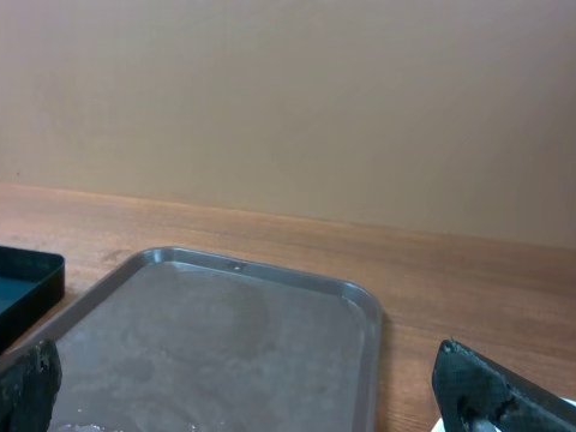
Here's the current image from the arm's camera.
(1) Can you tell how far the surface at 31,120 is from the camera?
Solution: Approximately 64.7 centimetres
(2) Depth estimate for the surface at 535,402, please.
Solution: Approximately 6.9 centimetres
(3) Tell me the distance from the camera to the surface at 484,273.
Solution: Approximately 51.4 centimetres
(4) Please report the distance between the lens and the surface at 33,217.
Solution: Approximately 57.6 centimetres
